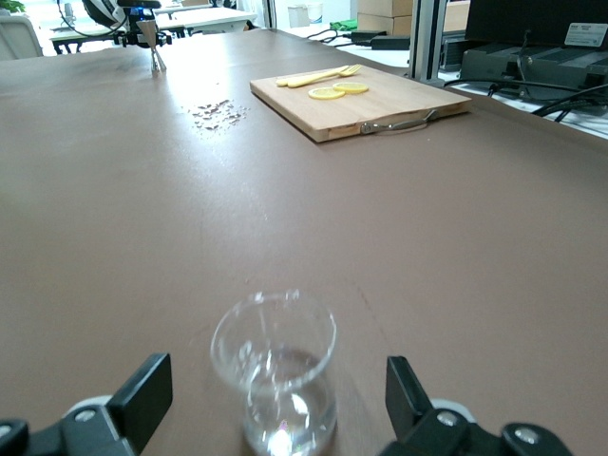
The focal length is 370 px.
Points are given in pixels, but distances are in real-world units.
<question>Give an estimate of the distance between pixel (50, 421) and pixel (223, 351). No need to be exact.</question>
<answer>Best guess: 9 cm.</answer>
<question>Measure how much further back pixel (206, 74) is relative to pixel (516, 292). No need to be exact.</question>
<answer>Pixel (206, 74) is 66 cm farther back.</answer>
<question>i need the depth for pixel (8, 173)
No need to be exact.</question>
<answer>Roughly 45 cm from the viewpoint.</answer>
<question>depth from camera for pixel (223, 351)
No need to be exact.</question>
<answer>Around 21 cm.</answer>
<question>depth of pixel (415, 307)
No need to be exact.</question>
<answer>Looks like 23 cm.</answer>
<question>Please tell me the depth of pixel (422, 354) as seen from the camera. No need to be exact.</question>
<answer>That's 20 cm.</answer>
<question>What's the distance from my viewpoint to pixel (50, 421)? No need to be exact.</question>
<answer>It's roughly 18 cm from the lens.</answer>
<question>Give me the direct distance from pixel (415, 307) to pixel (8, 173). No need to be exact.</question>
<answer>Approximately 51 cm.</answer>
